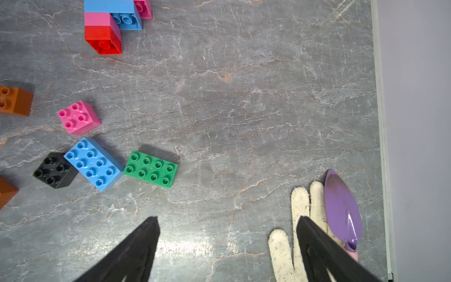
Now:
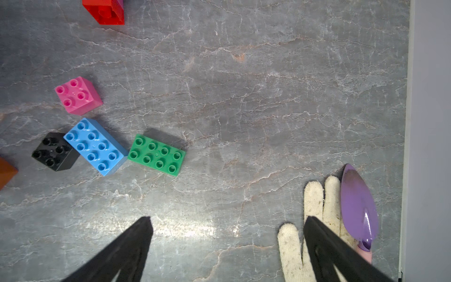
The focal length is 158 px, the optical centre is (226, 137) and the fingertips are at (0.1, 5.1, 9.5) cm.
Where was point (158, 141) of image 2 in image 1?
[152, 156]
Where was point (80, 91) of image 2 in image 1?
[81, 113]
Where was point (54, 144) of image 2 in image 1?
[55, 163]
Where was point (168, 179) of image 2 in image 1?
[162, 191]
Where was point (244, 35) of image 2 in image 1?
[229, 58]
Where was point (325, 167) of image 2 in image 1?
[309, 173]
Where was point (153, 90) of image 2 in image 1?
[148, 109]
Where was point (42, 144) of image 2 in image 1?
[44, 163]
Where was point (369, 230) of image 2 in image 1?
[353, 231]
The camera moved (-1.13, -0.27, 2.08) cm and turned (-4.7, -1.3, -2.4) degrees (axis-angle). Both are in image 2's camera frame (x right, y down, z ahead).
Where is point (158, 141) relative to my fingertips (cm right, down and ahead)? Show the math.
In image 1: (152, 156)
Lens distortion: small
Corrected for the turn = (152, 156) rotated by (4.7, 1.3, 2.4) degrees = (156, 140)
Shift in x = 156 - 158 = -2 px, too small to triangulate
Depth ≈ 20.0 cm
Right of the camera = (x - centre x) * depth / focal length = (158 - 226) * 20.0 / 158 = -8.6 cm
Down from the camera = (y - centre y) * depth / focal length = (141 - 137) * 20.0 / 158 = 0.5 cm
Offset = (right, down, depth) - fingertips = (-8.6, 0.5, 20.0) - (0.1, 5.1, 9.5) = (-8.7, -4.6, 10.5) cm
Between the fingers? no
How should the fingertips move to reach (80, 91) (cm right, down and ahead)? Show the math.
In image 1: (81, 113)
Lens distortion: small
Corrected for the turn = (81, 113) rotated by (4.7, 1.3, 2.4) degrees = (86, 94)
Shift in x = 86 - 80 = 6 px, too small to triangulate
Depth ≈ 18.9 cm
Right of the camera ≈ -17.5 cm
Down from the camera ≈ -5.1 cm
Offset = (right, down, depth) - fingertips = (-17.5, -5.1, 18.9) - (0.1, 5.1, 9.5) = (-17.6, -10.2, 9.4) cm
Between the fingers? no
